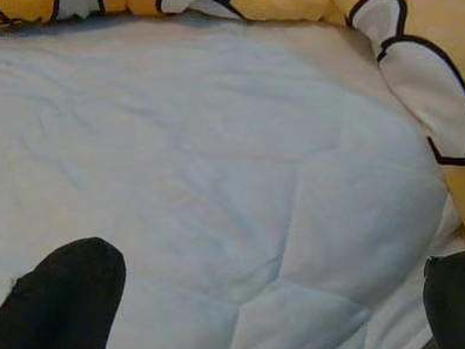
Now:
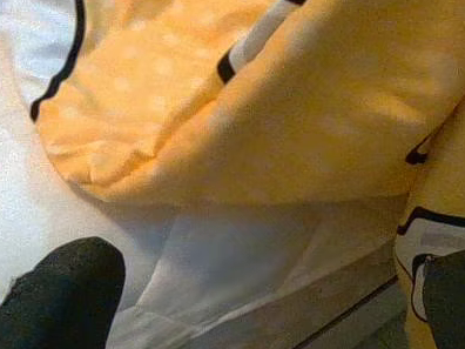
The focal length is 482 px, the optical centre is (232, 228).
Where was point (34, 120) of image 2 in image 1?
hidden
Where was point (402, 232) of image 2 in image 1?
out of view
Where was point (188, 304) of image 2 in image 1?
out of view
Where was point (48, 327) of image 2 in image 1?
on the gripper
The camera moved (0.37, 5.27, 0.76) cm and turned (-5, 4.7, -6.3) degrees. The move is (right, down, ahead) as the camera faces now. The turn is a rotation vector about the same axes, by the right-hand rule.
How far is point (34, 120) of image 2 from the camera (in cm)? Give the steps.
Match in image 1: hidden, so can't triangulate
Estimated depth ≈ 29.4 cm
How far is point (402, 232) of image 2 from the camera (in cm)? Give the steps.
Match in image 1: out of view, so can't triangulate
Estimated depth ≈ 25.6 cm
